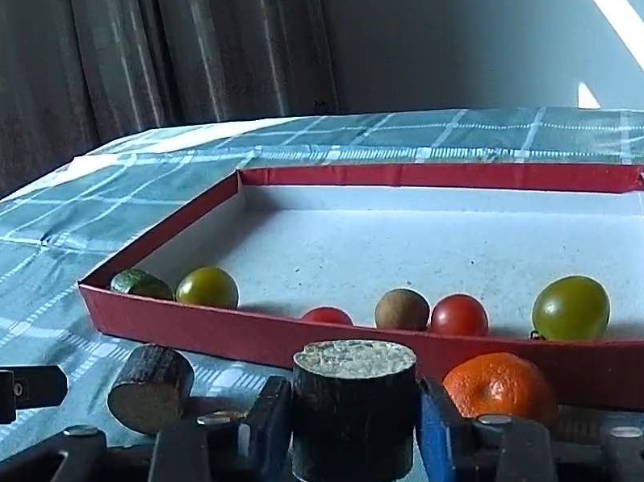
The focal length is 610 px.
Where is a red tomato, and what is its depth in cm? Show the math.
Position in the image: (460, 315)
Opposite edges: (431, 314), (487, 314)
Size in the image = 487 - 431 = 56 px
Physical size ≈ 2.6 cm
Depth = focal length · physical size / size in the image = 610 · 2.6 / 56 = 28.3 cm
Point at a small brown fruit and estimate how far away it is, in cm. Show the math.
Position in the image: (401, 308)
Opposite edges: (374, 309), (429, 309)
Size in the image = 429 - 374 = 55 px
Physical size ≈ 2.6 cm
Depth = focal length · physical size / size in the image = 610 · 2.6 / 55 = 28.8 cm
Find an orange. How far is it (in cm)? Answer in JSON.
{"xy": [504, 384], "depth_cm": 20.3}
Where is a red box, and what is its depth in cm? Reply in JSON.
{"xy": [316, 235], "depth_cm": 41.5}
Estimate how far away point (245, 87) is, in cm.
130.1
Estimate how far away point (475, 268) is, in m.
0.344
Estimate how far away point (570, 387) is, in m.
0.225
